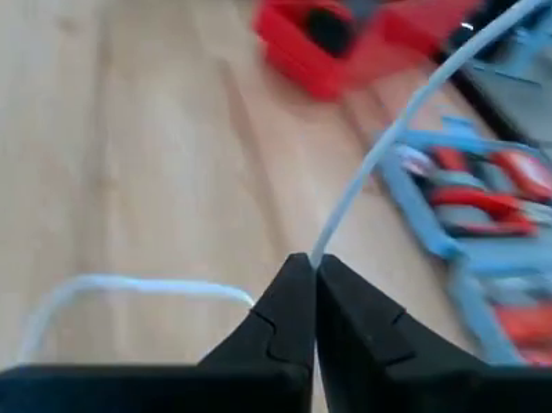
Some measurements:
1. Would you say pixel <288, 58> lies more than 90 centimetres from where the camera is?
Nope
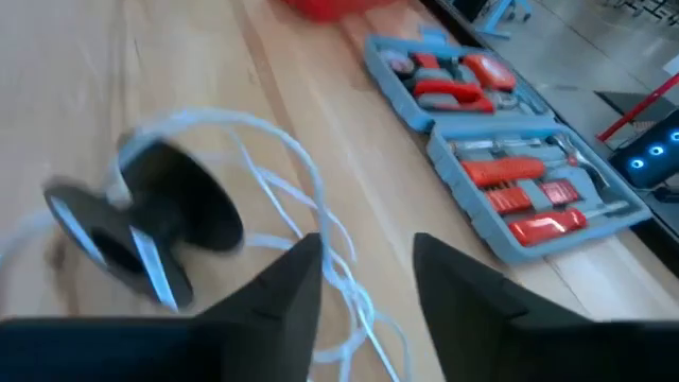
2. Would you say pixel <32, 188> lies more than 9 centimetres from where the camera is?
Yep
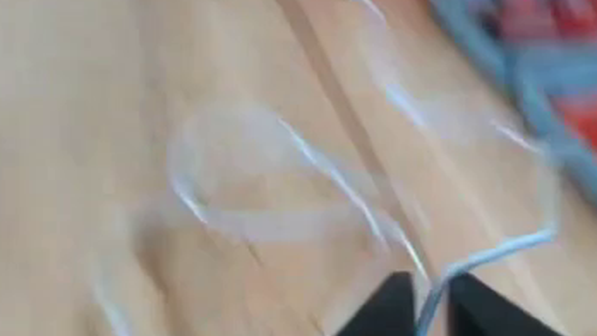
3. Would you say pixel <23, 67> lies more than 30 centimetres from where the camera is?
Yep
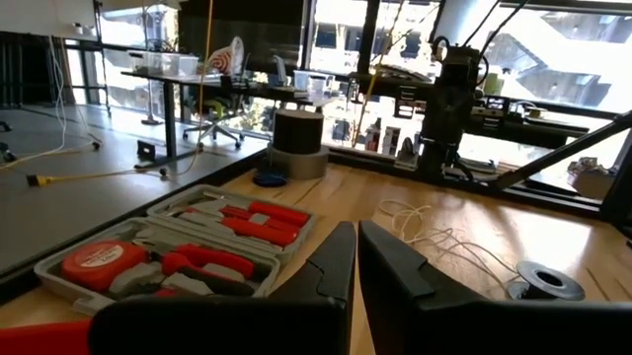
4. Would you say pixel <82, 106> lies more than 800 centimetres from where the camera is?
Nope
